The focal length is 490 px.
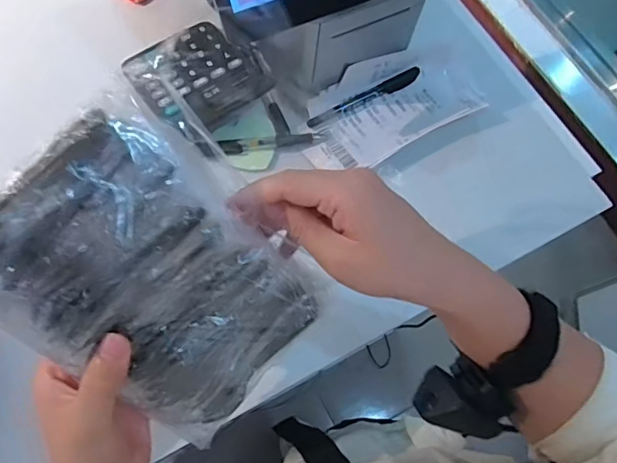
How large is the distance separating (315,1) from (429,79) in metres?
0.18

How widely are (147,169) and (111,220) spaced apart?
0.106 ft

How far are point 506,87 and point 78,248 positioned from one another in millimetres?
512

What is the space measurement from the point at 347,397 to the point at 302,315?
0.97m

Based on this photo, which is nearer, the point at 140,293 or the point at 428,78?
the point at 140,293

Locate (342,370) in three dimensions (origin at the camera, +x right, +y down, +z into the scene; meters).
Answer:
(0.083, 0.346, 1.225)

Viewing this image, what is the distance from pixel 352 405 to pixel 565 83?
44.16 inches

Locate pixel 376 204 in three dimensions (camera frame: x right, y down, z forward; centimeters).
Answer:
(3.9, -1.5, 28.5)

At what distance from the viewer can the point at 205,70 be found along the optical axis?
0.52 meters

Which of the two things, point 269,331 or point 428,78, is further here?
point 428,78

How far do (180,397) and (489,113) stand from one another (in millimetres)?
453

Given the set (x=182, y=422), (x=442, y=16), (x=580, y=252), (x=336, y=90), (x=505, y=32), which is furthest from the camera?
(x=505, y=32)

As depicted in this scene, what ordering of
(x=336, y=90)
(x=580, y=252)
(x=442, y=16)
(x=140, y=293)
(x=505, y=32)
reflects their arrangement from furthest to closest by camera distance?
(x=505, y=32), (x=580, y=252), (x=442, y=16), (x=336, y=90), (x=140, y=293)

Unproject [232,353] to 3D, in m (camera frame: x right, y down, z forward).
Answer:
(-0.048, 0.076, 0.305)

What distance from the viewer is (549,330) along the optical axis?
0.32 meters

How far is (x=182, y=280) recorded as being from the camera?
27.4cm

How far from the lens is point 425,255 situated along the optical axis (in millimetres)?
295

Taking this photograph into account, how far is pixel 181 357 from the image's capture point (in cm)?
28.9

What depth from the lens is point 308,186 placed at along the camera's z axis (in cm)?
28.1

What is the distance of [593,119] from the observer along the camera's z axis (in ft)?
4.82

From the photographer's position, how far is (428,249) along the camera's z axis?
299 millimetres

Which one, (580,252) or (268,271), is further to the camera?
(580,252)

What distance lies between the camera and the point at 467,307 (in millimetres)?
300
